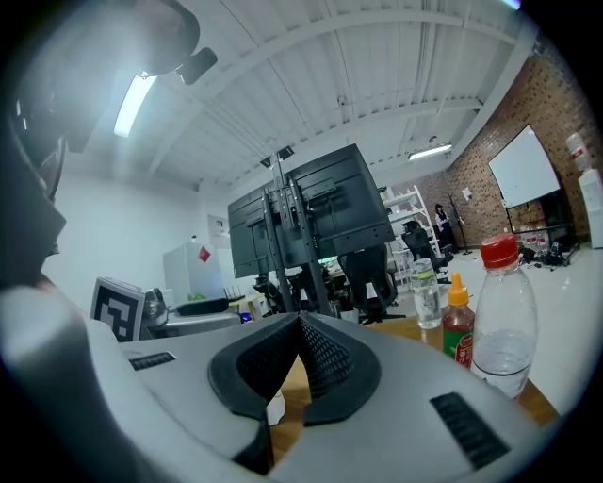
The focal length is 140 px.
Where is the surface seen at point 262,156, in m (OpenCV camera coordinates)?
(-0.782, -1.691, 2.551)

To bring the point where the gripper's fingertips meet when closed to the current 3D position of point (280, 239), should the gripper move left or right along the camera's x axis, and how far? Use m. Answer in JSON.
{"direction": "left", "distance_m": 0.154}

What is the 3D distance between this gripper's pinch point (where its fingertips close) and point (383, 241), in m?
0.86

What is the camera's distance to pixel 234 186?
3.04 m

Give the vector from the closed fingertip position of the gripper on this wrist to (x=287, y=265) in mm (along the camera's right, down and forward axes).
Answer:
(-93, 131, 923)

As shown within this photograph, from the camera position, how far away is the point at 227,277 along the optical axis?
7.903 feet

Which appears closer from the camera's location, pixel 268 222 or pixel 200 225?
pixel 268 222

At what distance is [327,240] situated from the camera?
91.8 cm

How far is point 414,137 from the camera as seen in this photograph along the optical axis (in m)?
2.63

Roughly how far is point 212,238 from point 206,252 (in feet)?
2.36

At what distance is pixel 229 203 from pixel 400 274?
431.2 centimetres

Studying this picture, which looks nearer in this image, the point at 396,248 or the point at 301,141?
the point at 301,141

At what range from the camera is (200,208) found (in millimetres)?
2443

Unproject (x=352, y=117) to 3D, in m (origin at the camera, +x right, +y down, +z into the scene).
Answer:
(0.948, -2.269, 2.051)

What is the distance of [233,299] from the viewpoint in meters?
2.07

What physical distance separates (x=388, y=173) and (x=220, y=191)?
4934 mm

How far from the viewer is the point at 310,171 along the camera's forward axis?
3.476 ft

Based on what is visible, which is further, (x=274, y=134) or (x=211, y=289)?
(x=274, y=134)

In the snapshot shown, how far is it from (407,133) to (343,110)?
6.629 feet

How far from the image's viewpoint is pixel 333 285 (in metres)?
2.48

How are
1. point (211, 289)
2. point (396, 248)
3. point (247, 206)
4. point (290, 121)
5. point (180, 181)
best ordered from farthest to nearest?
point (396, 248) > point (180, 181) > point (290, 121) > point (211, 289) > point (247, 206)

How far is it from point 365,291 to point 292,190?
4.590 feet

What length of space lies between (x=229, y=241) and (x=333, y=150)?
299.2 cm

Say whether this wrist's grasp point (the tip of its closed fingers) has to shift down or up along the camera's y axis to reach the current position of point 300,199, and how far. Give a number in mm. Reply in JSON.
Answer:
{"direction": "up", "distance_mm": 318}

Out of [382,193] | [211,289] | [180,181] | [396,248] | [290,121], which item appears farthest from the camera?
[396,248]

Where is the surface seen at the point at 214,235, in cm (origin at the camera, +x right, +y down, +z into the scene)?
(-165.5, -9.8, 245.5)

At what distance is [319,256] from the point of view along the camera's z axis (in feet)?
3.01
